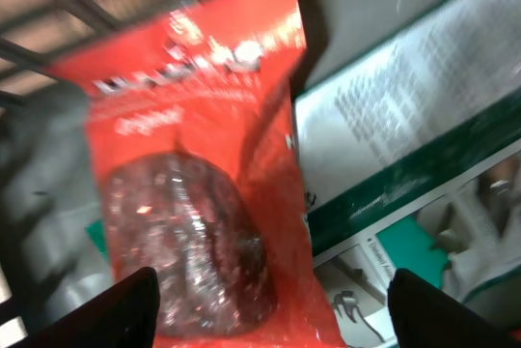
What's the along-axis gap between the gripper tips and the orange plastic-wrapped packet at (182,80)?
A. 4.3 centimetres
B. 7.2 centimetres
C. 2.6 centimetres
B. 7.2 centimetres
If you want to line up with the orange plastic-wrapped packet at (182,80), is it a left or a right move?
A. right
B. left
B. left
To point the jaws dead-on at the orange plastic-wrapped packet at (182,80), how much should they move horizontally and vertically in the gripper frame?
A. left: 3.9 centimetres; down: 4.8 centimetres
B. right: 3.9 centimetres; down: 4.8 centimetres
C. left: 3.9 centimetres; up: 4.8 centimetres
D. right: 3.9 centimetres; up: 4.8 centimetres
C. left: 3.9 centimetres; up: 4.8 centimetres
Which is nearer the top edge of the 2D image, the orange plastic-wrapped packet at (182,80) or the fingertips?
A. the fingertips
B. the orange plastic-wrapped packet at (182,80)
B. the orange plastic-wrapped packet at (182,80)
